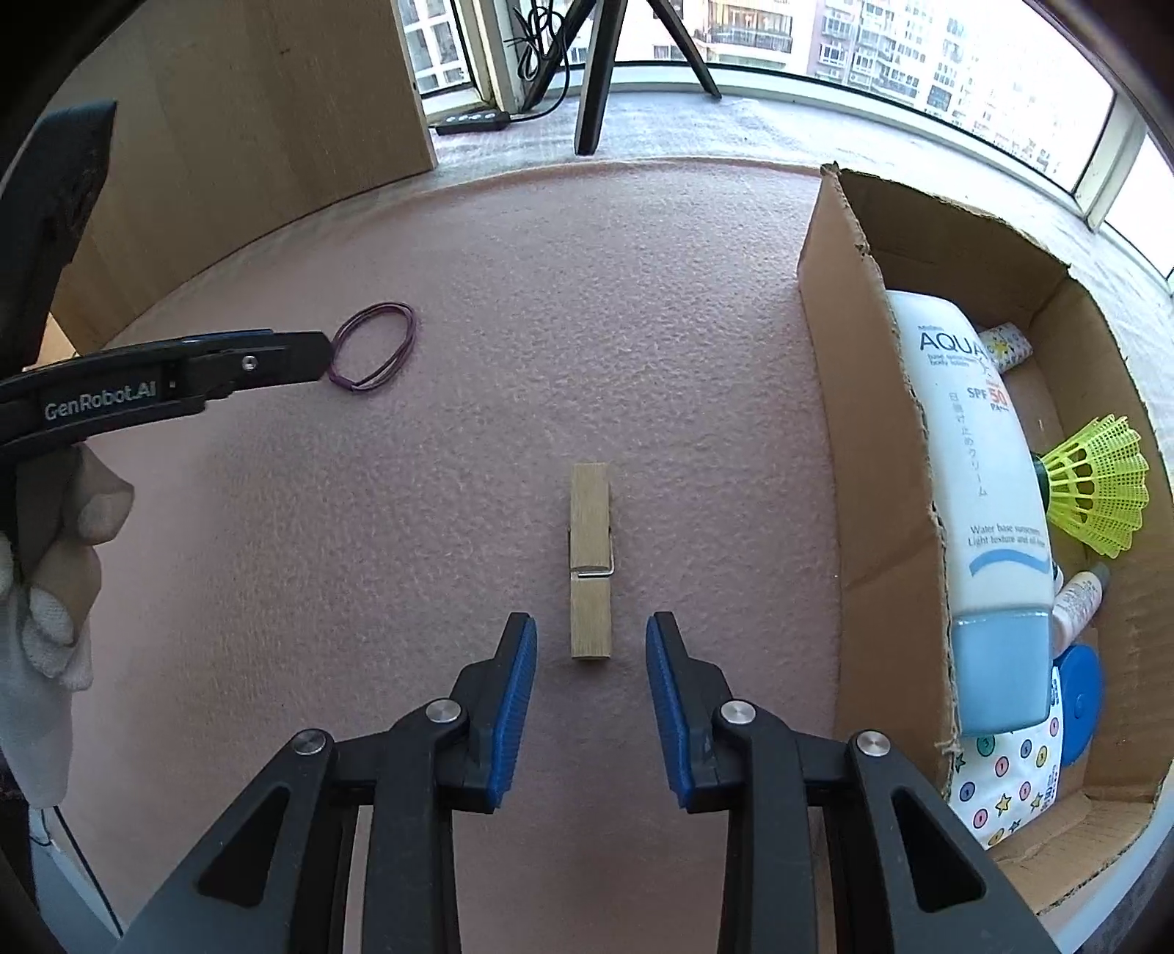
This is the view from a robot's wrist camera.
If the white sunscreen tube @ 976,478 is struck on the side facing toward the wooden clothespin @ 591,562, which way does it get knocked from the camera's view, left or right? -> Right
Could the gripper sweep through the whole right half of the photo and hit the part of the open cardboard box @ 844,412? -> Yes
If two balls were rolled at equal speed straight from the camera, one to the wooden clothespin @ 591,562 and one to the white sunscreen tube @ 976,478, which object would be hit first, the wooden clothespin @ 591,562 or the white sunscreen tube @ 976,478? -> The white sunscreen tube
